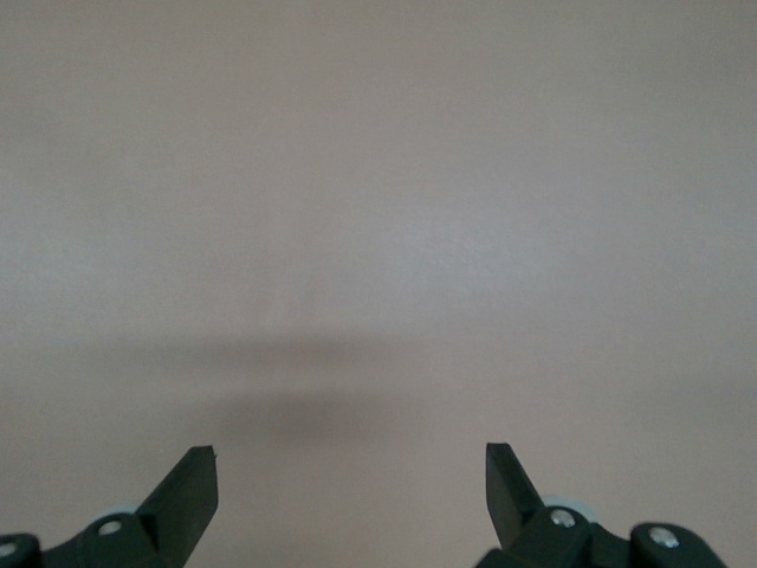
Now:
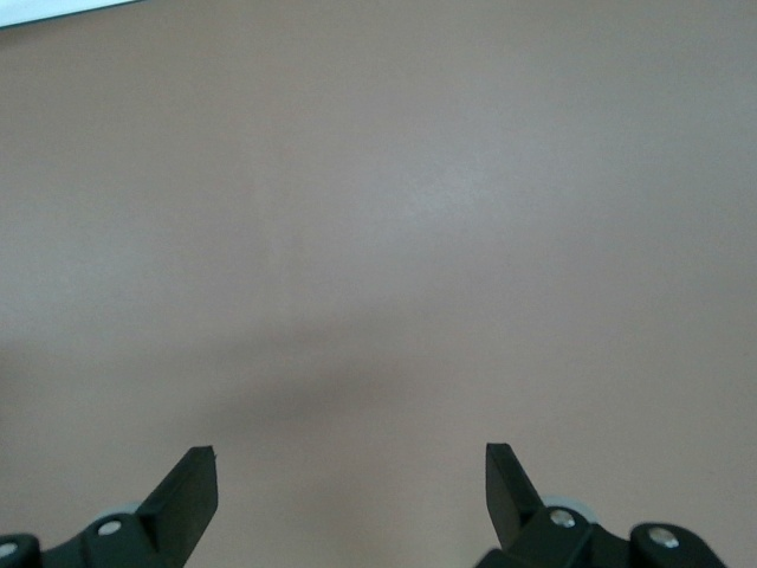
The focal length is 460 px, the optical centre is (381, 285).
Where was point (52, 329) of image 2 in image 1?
out of view
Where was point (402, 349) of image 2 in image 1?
[417, 470]
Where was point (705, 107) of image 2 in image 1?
out of view
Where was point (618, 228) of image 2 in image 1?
[729, 361]
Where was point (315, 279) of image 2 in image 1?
[318, 355]
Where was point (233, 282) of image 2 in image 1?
[208, 338]
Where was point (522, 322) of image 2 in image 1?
[583, 462]
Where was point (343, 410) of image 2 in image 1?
[322, 539]
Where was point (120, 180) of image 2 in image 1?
[87, 177]
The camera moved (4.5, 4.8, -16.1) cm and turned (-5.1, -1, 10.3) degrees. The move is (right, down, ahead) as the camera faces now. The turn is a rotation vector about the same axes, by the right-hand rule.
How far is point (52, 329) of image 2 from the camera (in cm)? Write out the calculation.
Match in image 1: out of view, so can't triangulate
Depth: about 65.5 cm
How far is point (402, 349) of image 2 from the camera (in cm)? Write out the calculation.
Match in image 1: (417, 470)
Lens distortion: small
Without the rotation = (417, 470) rotated by (5.1, 1, -10.3) degrees = (452, 415)
Parallax in y = 415 - 349 = 66 px
Pixels from centre = 415 - 285 = 130 px
Depth = (focal length * move down - pixels from centre * move ahead) / parallax = (460 * 4.8 - 130 * (-16.1)) / 66 = (2208 - (-2093)) / 66 = 4301 / 66 = 65.2 cm
